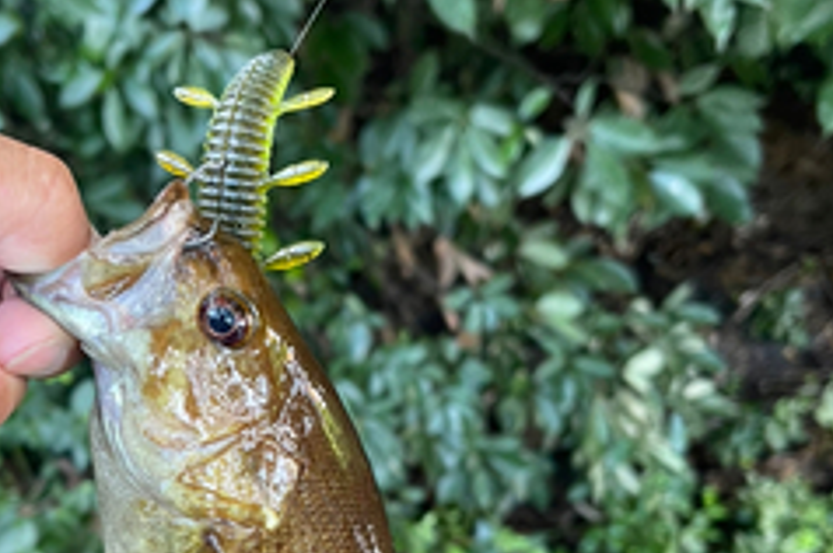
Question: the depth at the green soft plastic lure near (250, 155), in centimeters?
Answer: The camera is 26.8 centimeters from the green soft plastic lure near (250, 155).

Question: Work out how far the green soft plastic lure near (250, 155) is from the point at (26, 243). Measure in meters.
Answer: Just about 0.073 meters.

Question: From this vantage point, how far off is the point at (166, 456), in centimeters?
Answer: Approximately 29.3 centimeters.

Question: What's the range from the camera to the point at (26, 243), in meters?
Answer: About 0.317 meters from the camera.

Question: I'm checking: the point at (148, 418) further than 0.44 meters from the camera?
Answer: No

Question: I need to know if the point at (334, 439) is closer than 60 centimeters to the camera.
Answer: Yes

